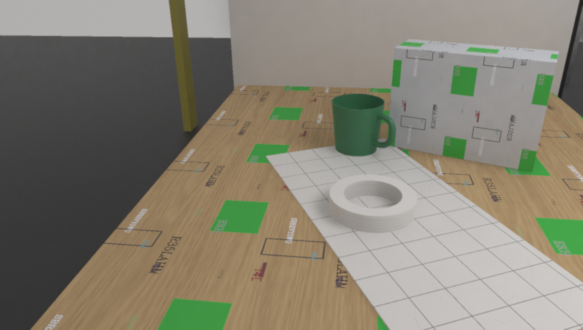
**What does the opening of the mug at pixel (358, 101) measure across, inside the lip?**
0.084 m

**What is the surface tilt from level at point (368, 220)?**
90 degrees

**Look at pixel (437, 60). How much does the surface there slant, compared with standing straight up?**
0 degrees

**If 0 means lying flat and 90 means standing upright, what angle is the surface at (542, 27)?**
90 degrees

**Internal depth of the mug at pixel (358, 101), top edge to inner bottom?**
0.076 m

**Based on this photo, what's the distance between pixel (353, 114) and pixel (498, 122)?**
0.218 m

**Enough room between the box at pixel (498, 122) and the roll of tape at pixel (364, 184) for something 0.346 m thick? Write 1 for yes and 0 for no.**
0

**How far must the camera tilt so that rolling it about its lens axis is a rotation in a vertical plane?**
25 degrees

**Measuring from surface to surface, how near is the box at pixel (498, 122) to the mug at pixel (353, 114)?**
0.012 m

